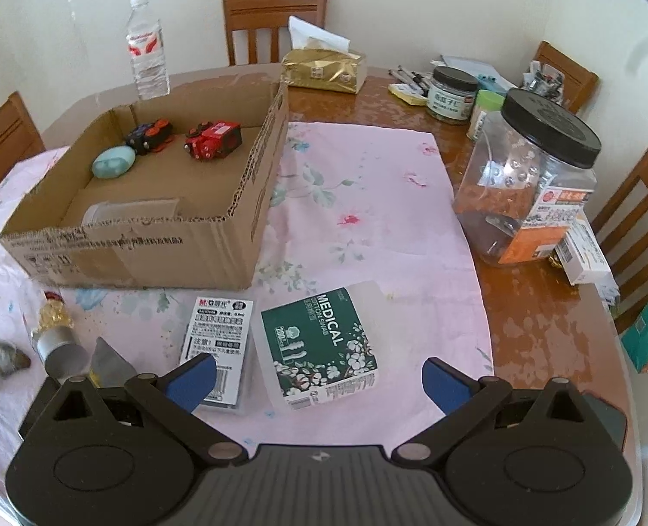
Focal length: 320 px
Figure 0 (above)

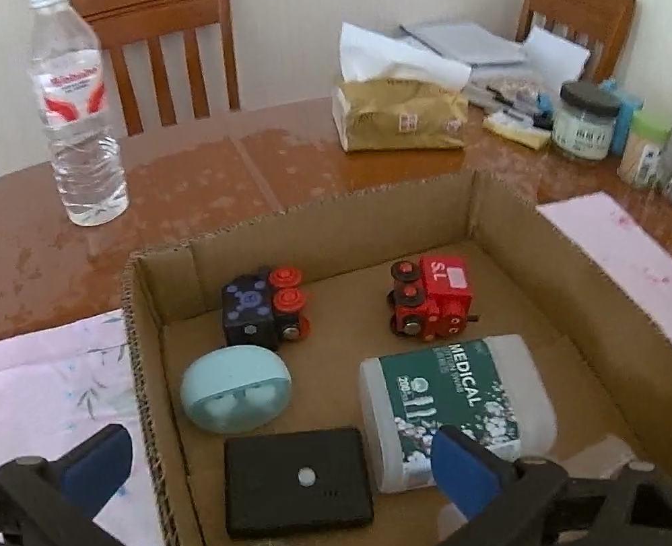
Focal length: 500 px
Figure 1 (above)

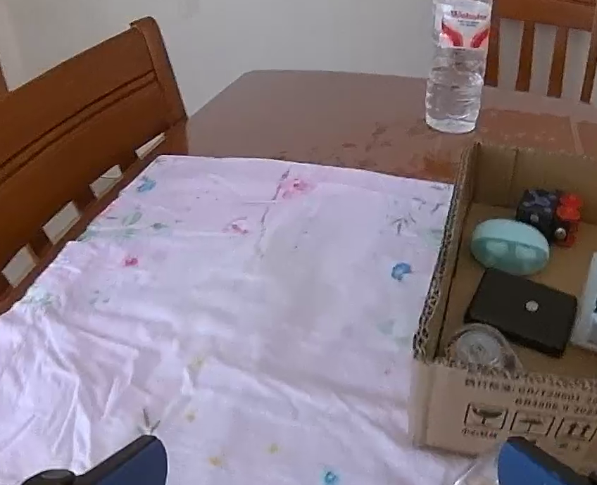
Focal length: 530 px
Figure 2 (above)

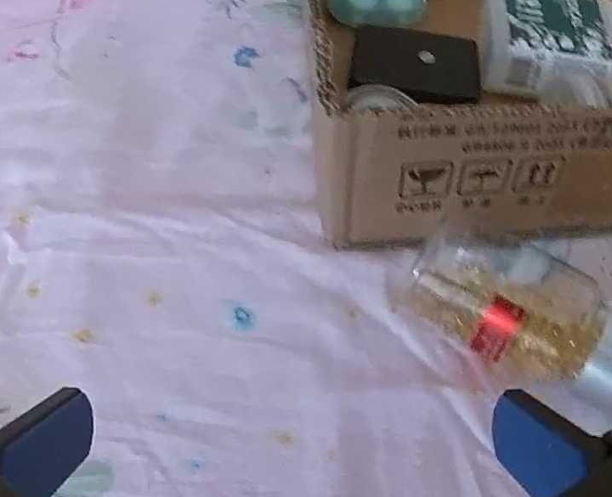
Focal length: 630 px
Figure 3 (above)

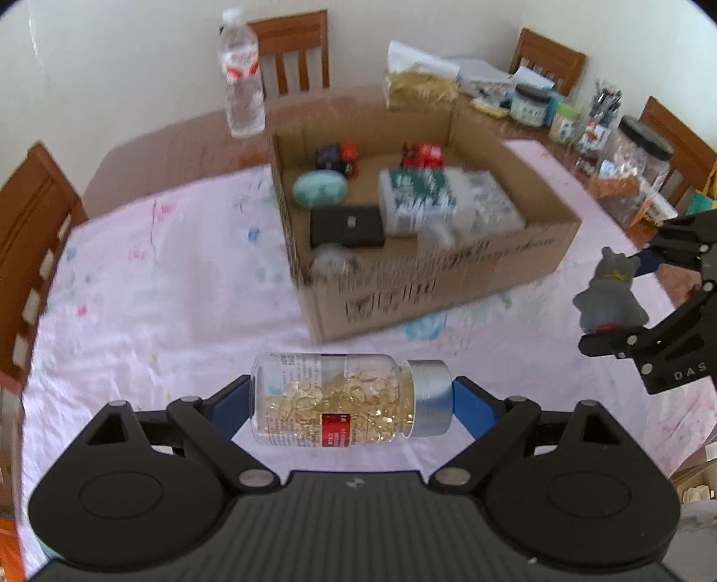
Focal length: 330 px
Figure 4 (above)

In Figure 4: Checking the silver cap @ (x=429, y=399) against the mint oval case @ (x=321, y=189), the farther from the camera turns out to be the mint oval case.
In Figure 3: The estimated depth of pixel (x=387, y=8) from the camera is 341 millimeters.
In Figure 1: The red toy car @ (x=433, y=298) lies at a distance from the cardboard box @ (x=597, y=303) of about 100 millimeters.
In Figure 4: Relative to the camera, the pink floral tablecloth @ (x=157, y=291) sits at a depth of 290 millimeters.
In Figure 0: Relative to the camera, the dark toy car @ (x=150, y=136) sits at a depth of 325 millimeters.
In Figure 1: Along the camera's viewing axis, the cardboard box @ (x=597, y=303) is 264 millimeters out.
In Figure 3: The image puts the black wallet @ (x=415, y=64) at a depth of 310 millimeters.
